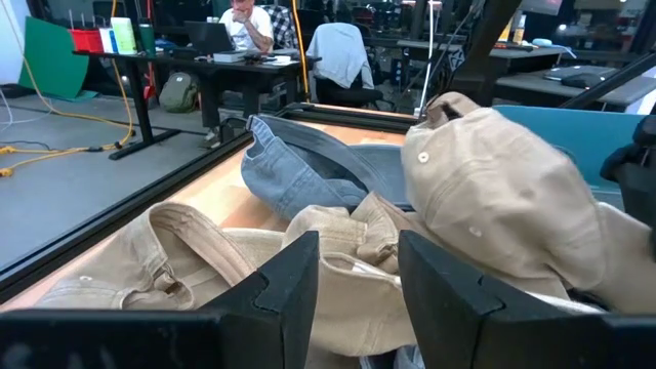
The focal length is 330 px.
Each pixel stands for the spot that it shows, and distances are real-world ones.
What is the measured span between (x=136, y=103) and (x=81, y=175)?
836mm

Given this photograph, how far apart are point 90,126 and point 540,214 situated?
435.9 cm

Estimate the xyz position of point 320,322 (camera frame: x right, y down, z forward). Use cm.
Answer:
(-0.7, 8.2, 20.1)

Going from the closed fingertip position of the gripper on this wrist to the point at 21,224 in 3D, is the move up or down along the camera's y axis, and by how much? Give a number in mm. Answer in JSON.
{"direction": "down", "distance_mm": 196}

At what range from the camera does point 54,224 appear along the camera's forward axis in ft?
6.296

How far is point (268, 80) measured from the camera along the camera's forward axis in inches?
102.20

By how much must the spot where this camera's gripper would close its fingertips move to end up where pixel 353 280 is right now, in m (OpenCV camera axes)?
(0.003, 0.036, 0.087)

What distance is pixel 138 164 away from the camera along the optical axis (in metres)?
2.726

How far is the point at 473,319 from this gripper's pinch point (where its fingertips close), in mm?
51

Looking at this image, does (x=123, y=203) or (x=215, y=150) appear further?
(x=215, y=150)

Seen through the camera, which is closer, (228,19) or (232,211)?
(232,211)

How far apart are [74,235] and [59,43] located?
5.363 metres

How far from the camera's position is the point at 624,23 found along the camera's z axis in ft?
9.580

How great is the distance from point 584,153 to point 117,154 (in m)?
3.238

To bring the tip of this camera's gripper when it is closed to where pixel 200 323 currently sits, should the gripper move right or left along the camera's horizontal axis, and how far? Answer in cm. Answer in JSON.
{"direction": "left", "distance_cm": 2.4}

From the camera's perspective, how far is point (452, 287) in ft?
0.225

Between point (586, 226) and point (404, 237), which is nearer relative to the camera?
point (404, 237)

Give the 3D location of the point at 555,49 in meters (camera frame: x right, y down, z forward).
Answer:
(0.961, -0.593, 1.408)

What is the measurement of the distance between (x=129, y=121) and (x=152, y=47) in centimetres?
164.0

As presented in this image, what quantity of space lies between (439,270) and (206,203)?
1.351 ft

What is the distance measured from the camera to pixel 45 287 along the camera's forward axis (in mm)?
304

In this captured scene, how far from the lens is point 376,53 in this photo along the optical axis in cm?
365.5

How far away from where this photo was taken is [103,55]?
2.345 m

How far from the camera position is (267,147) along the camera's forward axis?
39.0cm

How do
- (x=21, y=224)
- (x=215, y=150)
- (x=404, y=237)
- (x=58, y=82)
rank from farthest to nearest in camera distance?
(x=58, y=82)
(x=21, y=224)
(x=215, y=150)
(x=404, y=237)

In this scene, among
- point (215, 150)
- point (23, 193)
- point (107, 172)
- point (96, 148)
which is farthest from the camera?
point (96, 148)

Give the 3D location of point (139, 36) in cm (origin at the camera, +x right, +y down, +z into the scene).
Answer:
(-137.6, -109.1, 236.3)
